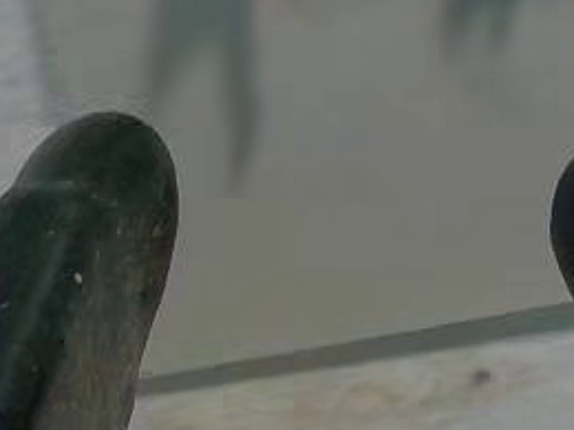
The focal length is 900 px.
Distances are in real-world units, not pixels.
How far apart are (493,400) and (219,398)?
0.224 feet

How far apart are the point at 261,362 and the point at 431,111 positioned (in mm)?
72

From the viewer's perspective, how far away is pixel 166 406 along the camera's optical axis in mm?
220

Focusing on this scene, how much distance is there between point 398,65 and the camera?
18.7cm

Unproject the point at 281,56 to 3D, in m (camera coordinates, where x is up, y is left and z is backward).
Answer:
(0.033, 0.001, -0.183)

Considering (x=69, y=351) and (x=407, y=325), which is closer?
(x=69, y=351)

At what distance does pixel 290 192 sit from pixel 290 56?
0.102ft

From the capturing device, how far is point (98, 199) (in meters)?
0.081

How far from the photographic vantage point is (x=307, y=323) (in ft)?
0.702

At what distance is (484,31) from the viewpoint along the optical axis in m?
0.186

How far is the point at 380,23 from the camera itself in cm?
18.3

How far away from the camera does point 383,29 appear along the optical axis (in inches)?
7.22

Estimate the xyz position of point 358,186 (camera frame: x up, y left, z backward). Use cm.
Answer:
(0.7, -1.6, -19.9)

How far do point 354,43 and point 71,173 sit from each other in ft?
0.356

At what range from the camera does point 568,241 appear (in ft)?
0.332

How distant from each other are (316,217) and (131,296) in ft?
0.379

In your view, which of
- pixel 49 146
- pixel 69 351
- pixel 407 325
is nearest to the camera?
pixel 69 351

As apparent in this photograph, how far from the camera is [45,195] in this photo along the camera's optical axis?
8.0cm

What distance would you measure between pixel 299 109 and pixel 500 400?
3.76 inches

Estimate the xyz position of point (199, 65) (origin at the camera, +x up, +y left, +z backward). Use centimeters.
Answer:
(3.1, 1.8, -18.2)

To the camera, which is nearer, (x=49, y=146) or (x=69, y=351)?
(x=69, y=351)

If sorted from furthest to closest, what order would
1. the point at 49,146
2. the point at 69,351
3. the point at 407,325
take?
the point at 407,325 > the point at 49,146 > the point at 69,351
